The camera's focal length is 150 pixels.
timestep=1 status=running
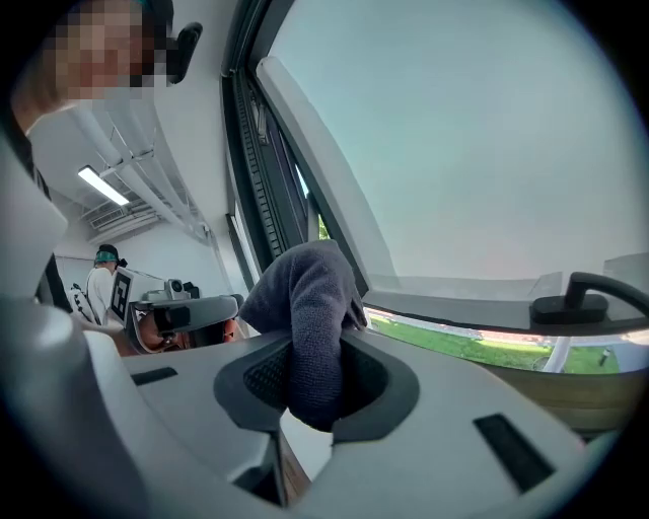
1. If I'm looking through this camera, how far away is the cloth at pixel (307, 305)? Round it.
It's about 9 cm away.
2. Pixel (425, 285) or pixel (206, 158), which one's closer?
It looks like pixel (425, 285) is nearer.
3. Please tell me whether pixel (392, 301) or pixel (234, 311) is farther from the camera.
Pixel (392, 301) is further away.
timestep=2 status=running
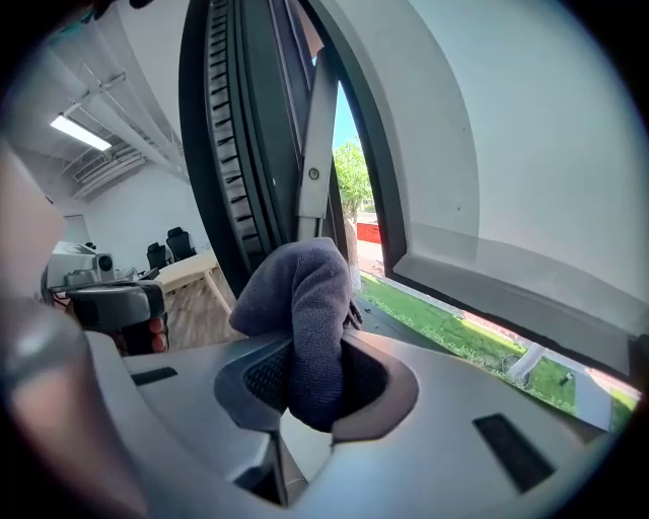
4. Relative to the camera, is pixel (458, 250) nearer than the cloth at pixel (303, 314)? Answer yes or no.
No
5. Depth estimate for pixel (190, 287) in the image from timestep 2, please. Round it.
Roughly 243 cm from the viewpoint.
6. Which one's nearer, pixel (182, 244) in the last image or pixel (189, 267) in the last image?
Pixel (189, 267) in the last image is nearer.
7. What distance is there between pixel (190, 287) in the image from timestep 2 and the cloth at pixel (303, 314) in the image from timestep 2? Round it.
roughly 356 cm
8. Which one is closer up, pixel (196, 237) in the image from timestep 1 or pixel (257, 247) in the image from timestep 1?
Pixel (257, 247) in the image from timestep 1 is the nearer one.
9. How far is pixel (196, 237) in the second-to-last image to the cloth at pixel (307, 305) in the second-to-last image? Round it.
The distance is about 406 cm.
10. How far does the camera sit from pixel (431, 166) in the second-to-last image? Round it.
Pixel (431, 166) in the second-to-last image sits about 17 cm away.
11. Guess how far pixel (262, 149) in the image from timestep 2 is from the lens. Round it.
9 cm from the camera.
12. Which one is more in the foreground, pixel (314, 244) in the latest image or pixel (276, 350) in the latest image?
Pretty sure it's pixel (276, 350) in the latest image.
